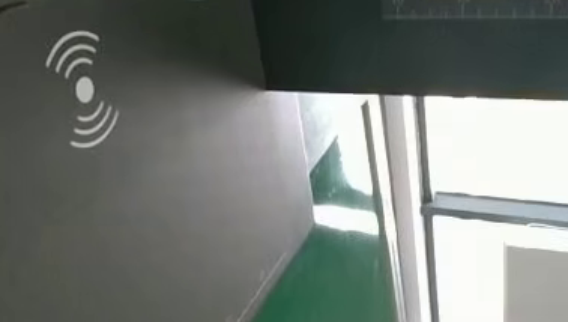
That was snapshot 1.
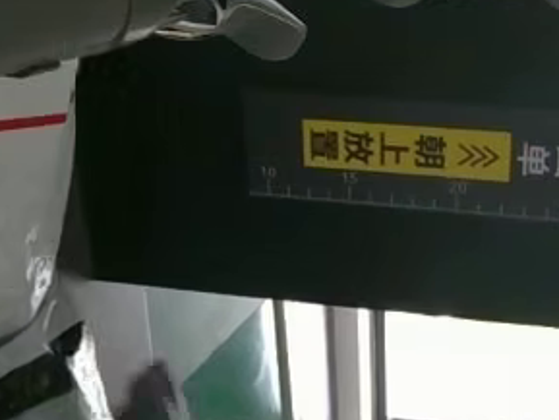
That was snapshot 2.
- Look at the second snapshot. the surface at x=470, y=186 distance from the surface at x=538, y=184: 2.8 centimetres
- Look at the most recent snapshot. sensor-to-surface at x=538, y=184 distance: 32.8 centimetres
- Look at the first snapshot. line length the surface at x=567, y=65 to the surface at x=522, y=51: 2.5 centimetres
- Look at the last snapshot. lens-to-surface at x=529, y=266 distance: 33.9 centimetres
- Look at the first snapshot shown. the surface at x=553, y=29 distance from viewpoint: 34.1 centimetres
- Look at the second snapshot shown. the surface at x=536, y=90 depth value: 31.8 centimetres
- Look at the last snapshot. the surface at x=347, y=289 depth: 37.1 centimetres
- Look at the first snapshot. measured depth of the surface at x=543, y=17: 34.0 centimetres
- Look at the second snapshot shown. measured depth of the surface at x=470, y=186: 33.8 centimetres
